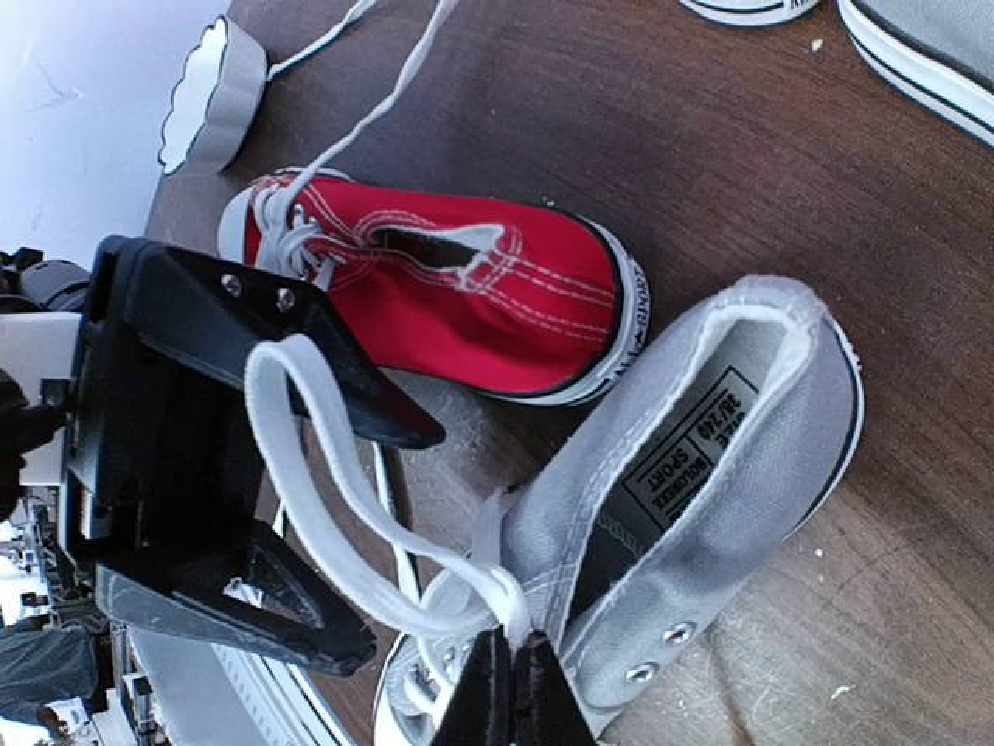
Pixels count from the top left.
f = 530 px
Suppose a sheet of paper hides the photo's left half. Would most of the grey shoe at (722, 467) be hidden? No
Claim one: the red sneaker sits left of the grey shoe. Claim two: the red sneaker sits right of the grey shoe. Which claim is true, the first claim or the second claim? The first claim
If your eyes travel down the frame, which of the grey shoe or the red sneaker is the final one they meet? The grey shoe
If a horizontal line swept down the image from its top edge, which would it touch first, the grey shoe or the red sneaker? The red sneaker
